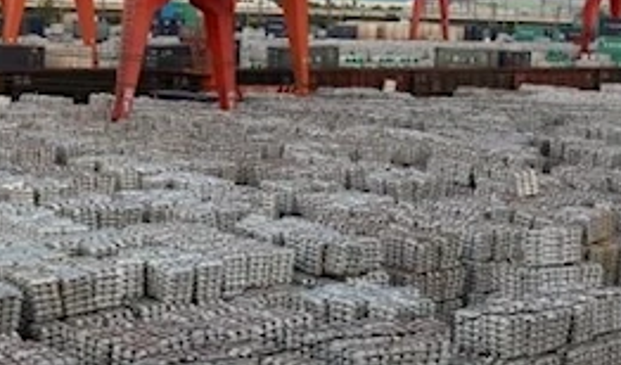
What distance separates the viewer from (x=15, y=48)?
58629 mm

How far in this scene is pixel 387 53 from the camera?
79.2 metres

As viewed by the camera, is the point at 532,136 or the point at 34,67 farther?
the point at 34,67

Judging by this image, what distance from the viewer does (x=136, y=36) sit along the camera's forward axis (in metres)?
42.2

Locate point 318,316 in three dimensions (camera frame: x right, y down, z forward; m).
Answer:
(0.12, 2.02, 18.44)

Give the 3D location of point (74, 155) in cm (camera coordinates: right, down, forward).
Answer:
(-630, -73, 3275)

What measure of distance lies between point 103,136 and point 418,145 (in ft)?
29.7

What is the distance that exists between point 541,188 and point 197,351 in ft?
50.8

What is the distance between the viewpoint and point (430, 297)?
22.5 meters

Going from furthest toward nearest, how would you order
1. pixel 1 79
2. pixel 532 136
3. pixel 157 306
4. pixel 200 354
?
pixel 1 79, pixel 532 136, pixel 157 306, pixel 200 354

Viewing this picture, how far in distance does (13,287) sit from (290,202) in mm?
9399

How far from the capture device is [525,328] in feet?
57.9

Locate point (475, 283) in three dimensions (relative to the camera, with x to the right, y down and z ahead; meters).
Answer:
(3.07, 1.88, 22.98)

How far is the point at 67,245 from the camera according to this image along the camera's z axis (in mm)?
20713

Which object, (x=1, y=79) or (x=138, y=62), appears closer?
(x=138, y=62)

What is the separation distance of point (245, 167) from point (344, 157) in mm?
2985

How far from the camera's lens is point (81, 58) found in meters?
62.3

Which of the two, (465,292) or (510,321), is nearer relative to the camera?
(510,321)

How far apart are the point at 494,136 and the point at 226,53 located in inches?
424

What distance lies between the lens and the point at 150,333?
16.4 meters

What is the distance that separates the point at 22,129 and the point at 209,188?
1235cm

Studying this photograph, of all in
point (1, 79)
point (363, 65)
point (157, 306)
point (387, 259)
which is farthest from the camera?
point (363, 65)

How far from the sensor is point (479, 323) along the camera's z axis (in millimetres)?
17735
